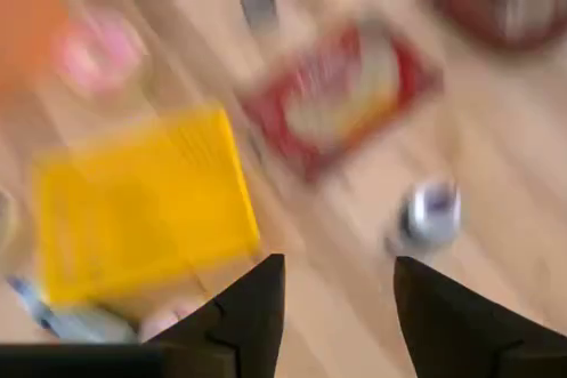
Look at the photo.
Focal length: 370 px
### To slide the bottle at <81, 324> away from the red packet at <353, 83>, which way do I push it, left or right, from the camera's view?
Left

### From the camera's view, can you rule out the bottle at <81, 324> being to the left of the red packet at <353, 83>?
No

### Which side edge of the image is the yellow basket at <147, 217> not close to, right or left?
Right

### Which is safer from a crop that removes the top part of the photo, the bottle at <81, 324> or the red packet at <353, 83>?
The bottle

